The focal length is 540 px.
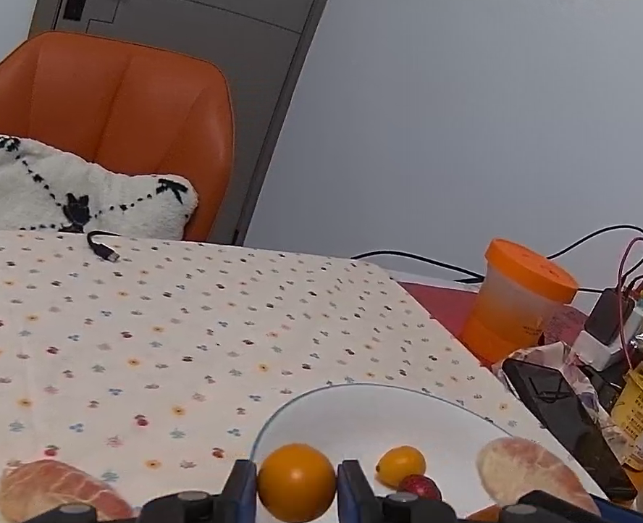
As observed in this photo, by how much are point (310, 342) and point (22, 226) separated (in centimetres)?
51.3

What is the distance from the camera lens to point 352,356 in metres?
0.42

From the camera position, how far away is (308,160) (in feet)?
5.55

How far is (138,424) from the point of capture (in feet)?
0.88

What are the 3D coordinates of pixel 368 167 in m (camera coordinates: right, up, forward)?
(0.129, 0.257, 1.454)

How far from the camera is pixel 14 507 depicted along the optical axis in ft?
0.59

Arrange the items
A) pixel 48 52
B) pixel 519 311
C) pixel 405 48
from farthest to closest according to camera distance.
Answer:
pixel 405 48 → pixel 48 52 → pixel 519 311

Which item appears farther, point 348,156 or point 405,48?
point 348,156

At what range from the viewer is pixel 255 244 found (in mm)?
1931

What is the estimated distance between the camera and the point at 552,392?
1.485 ft

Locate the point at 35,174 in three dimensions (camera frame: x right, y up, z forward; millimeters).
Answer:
(-417, 142, 711)

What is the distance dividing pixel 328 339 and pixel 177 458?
198mm

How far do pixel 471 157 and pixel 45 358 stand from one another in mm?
1050

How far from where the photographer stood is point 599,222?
89.9 centimetres

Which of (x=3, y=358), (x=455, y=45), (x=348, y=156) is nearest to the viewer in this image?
(x=3, y=358)

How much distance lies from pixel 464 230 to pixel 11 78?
951 mm

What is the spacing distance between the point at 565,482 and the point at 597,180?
87.2 centimetres

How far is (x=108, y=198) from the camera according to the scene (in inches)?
30.15

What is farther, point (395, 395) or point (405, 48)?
point (405, 48)

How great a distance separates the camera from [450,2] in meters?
1.23

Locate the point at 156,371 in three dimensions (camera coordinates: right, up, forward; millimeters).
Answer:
(-102, -67, 319)

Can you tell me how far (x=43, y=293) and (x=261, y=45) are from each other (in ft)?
4.99

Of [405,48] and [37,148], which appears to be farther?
[405,48]
